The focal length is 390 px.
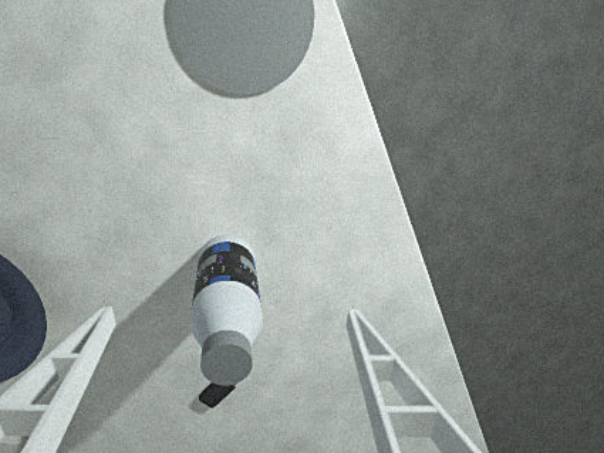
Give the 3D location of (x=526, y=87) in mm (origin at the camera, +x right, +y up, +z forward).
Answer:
(608, 383, 1116)

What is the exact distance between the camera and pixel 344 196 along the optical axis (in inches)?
13.37

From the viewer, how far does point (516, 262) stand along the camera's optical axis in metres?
1.34

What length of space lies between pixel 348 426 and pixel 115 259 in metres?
0.32

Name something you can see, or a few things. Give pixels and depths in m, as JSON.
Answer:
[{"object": "bottle", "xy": [226, 308], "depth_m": 0.239}, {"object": "plug", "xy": [215, 394], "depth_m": 0.385}, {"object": "block", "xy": [9, 448], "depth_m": 0.348}, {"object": "coaster", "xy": [242, 13], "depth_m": 0.268}]

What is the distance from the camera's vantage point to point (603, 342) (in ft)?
5.12

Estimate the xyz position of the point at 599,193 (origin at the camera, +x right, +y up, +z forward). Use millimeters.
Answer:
(919, 103, 1294)

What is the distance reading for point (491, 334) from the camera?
1.45 m

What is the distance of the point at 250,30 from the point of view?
0.895 ft

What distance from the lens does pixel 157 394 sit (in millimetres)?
385

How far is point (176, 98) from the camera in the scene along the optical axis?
0.931 feet

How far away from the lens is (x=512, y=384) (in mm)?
1564
